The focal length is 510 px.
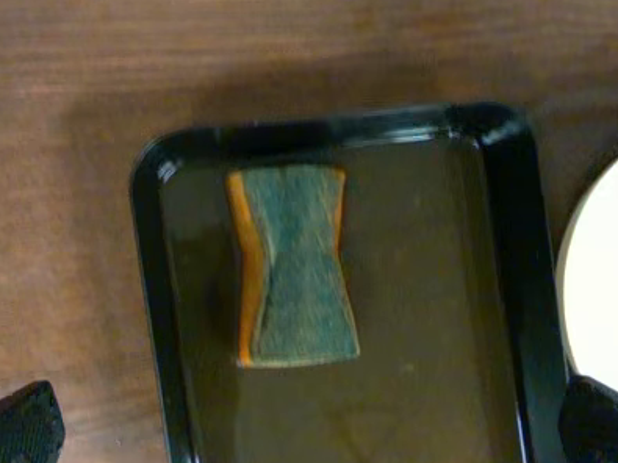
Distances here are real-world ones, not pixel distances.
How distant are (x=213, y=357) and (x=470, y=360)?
137mm

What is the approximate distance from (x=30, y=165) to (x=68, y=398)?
0.371ft

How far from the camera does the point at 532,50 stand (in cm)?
29.0

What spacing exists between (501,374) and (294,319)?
0.129 meters

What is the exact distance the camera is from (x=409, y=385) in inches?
10.59

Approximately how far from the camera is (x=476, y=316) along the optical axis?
27.7cm

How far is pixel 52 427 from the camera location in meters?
0.094

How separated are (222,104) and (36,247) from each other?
11.4 centimetres

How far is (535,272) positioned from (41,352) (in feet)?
0.810

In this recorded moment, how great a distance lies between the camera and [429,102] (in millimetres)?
279

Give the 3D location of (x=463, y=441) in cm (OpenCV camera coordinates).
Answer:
(8.4, 11.4, 27.3)

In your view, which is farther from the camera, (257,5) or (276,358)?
(257,5)

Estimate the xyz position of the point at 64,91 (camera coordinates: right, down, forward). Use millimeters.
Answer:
(-119, -69, 248)

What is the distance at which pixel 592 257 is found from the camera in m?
0.288

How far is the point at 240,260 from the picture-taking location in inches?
10.05

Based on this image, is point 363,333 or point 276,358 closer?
point 276,358

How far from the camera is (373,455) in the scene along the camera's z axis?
0.265 metres

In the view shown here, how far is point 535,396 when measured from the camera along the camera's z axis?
272mm

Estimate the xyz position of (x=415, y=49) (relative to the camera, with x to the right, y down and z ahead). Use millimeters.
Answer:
(59, -101, 278)

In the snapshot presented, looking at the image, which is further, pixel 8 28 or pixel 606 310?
pixel 606 310
